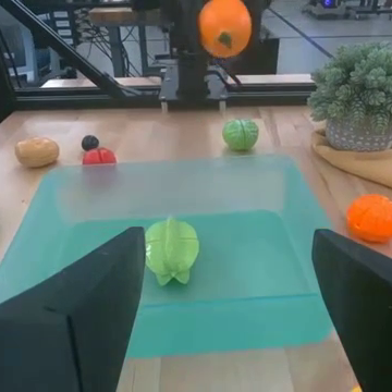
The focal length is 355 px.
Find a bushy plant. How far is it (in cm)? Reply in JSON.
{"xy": [374, 93], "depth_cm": 40.6}
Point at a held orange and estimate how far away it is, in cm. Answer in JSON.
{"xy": [226, 25], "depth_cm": 33.5}
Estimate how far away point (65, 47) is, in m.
0.606
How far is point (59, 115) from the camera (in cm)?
64.4
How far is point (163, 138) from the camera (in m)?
0.560
